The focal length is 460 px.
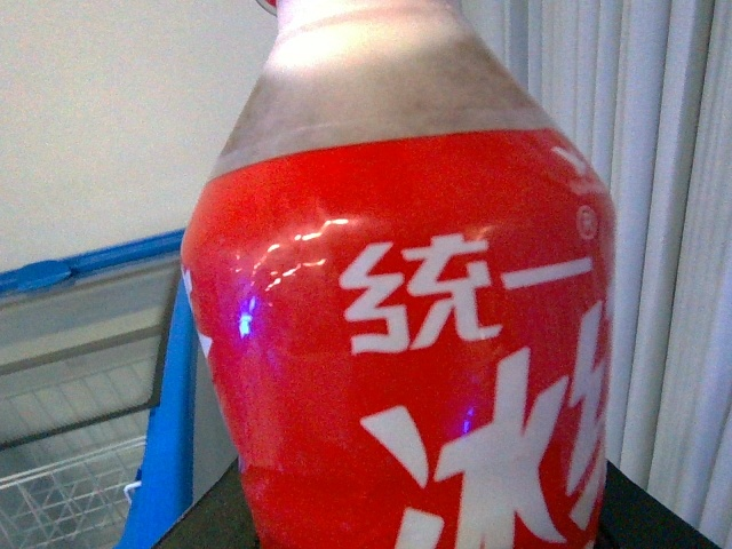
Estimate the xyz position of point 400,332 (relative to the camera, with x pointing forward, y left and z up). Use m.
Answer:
(0.058, -0.004, -0.007)

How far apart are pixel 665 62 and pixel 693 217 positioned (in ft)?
0.370

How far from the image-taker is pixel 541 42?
0.467 metres

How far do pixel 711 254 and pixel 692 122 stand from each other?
0.093 metres

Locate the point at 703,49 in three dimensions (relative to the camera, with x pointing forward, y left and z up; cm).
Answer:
(29.2, -21.8, 14.9)

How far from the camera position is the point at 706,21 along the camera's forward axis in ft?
0.939

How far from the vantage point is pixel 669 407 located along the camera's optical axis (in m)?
0.400

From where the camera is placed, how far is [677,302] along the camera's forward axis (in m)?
0.366

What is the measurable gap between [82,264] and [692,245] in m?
0.856

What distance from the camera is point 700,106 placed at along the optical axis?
1.007 feet

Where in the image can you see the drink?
[400, 344]

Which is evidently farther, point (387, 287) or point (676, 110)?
point (676, 110)

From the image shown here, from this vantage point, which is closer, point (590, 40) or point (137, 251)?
point (590, 40)

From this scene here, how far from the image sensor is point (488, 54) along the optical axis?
0.076 meters

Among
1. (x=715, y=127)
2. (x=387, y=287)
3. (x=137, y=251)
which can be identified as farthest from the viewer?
(x=137, y=251)

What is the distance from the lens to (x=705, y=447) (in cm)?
36.6

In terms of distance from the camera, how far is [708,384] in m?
0.343

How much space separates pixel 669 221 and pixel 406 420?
1.222 ft
